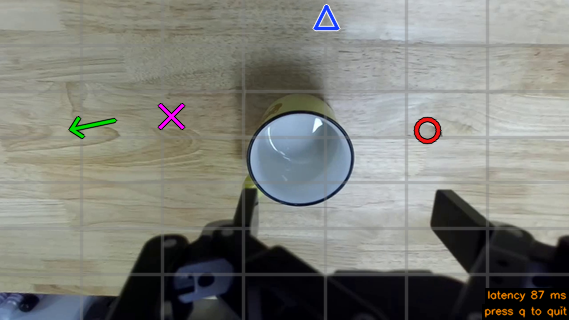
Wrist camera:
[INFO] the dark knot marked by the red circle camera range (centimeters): 36.9
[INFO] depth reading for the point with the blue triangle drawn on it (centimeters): 32.0
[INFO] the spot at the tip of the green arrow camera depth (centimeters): 37.8
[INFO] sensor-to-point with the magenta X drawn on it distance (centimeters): 36.8
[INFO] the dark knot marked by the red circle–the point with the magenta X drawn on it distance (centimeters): 28.9
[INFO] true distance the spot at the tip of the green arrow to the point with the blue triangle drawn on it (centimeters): 31.2
